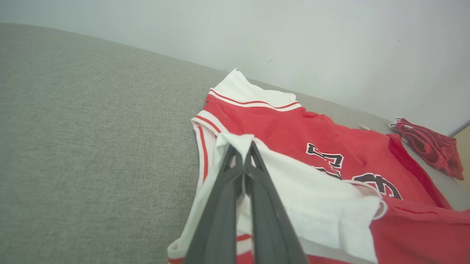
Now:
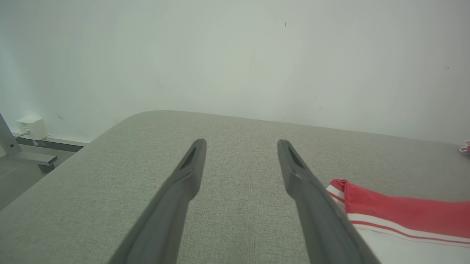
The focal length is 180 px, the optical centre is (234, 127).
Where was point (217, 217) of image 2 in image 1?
[62, 240]
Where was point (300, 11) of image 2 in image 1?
out of view
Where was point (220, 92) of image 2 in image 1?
[141, 15]
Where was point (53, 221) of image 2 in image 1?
out of view
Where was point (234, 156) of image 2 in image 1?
[131, 116]
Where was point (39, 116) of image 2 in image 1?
out of view
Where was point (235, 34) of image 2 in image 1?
out of view
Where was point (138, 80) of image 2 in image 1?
out of view
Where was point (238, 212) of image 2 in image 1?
[110, 224]
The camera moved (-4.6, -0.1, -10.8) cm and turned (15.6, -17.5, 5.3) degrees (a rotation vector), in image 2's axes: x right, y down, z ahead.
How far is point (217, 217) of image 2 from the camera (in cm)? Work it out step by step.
Match in image 1: (62, 240)
Lens distortion: too large to triangulate
Depth by eye ≈ 21.5 cm
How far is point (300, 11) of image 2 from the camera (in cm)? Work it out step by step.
Match in image 1: out of view, so can't triangulate
Depth by eye ≈ 50.6 cm
